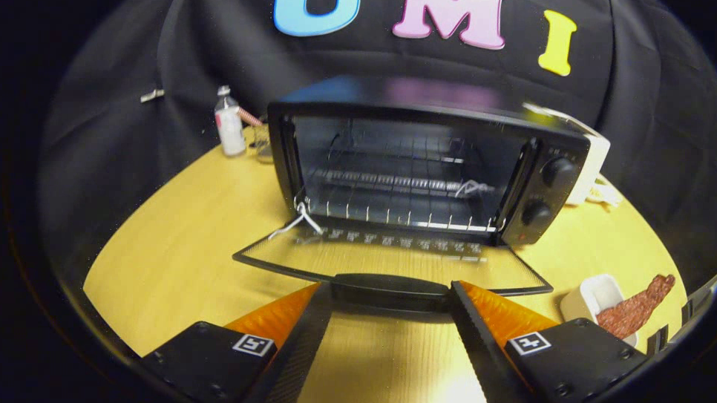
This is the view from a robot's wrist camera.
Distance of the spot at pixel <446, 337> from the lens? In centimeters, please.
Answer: Approx. 18.0 centimeters
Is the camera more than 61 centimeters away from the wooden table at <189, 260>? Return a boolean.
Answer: False
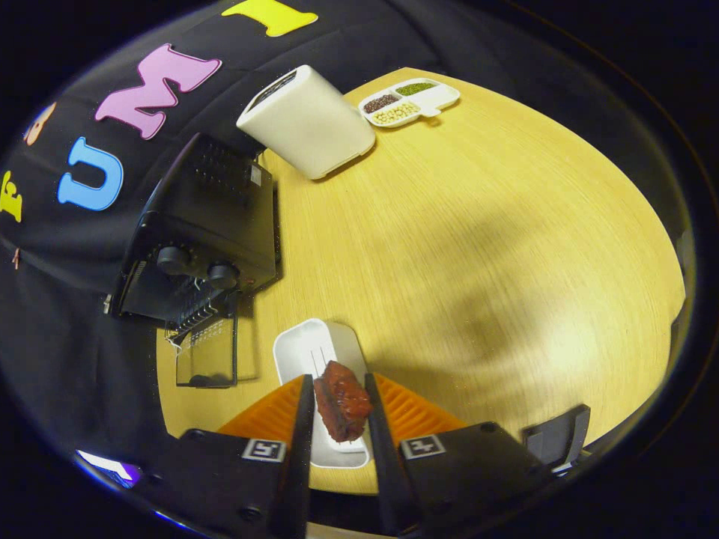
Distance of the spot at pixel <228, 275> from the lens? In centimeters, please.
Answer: Approx. 24.9 centimeters
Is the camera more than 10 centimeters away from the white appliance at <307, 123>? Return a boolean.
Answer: True
